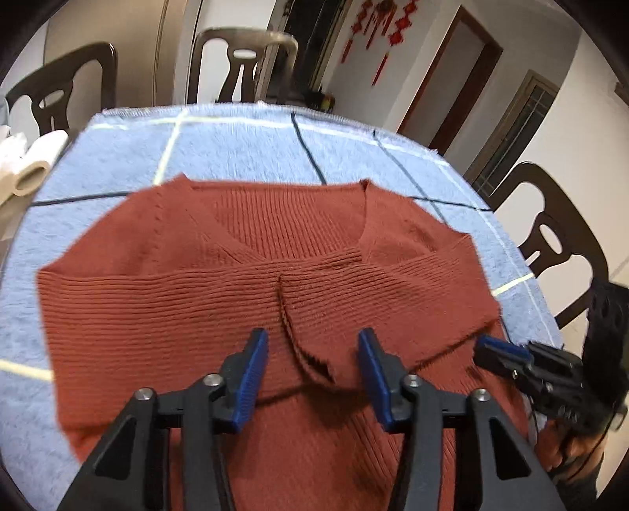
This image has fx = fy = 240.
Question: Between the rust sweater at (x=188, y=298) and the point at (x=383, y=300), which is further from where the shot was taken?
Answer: the point at (x=383, y=300)

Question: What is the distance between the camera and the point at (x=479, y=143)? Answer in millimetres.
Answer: 2007 millimetres

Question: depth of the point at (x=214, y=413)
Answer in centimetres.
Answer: 6.3 centimetres

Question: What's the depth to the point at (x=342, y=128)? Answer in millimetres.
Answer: 358 millimetres

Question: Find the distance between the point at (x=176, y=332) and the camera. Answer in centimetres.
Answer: 11.3 centimetres

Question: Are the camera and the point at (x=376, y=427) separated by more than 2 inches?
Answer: yes

